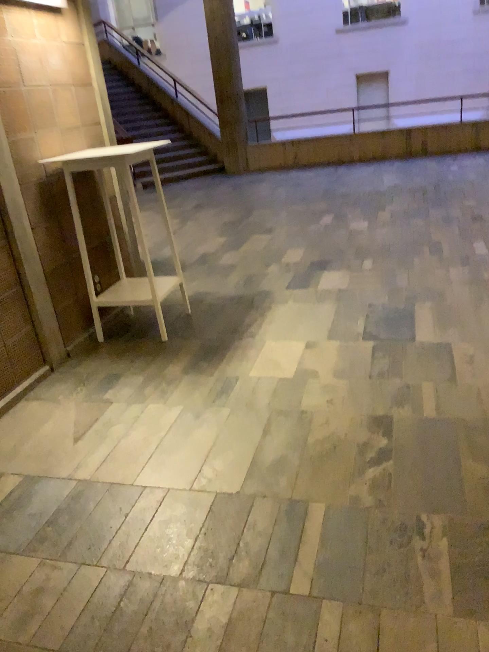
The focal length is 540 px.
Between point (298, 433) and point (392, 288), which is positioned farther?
point (392, 288)

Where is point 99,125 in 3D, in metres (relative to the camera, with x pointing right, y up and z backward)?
(-1.02, 1.38, -3.84)

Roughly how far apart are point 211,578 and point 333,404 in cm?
107

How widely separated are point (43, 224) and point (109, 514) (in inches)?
74.4

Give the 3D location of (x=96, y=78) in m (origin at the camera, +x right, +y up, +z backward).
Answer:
(-1.04, 1.70, -3.84)

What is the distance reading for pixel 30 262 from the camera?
3053 mm

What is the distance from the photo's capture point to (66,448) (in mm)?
2498

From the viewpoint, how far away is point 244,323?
3598mm

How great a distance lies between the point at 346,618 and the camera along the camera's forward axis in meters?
1.50

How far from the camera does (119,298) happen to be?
375cm

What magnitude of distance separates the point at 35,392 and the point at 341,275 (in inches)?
91.3

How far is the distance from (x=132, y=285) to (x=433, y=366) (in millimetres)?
2127

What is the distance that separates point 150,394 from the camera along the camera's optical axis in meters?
2.88

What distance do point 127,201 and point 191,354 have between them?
3.44 feet

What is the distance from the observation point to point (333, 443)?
7.52 ft

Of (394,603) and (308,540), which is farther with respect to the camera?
(308,540)

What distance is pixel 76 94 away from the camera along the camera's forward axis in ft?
11.7

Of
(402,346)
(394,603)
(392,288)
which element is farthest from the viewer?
(392,288)

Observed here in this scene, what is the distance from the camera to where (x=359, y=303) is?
12.2 ft

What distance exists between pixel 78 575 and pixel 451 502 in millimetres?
1291

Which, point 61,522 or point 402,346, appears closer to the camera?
point 61,522

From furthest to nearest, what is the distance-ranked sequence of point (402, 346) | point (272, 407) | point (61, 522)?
1. point (402, 346)
2. point (272, 407)
3. point (61, 522)

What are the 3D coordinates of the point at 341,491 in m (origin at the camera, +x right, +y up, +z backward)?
(0.36, -0.64, -2.01)
